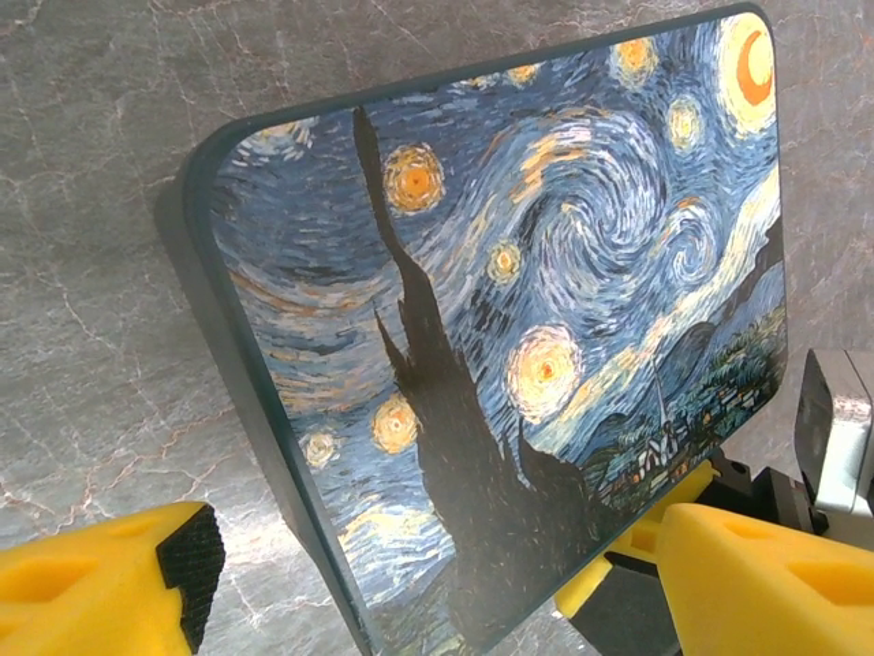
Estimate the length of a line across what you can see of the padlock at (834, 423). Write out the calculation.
Actual size ≈ 5.0 cm
Opposite edges: (834, 350), (834, 511)
Size in the image = 511 − 350 = 161 px
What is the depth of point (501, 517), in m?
0.121
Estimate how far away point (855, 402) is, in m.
0.149
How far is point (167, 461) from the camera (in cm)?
15.5
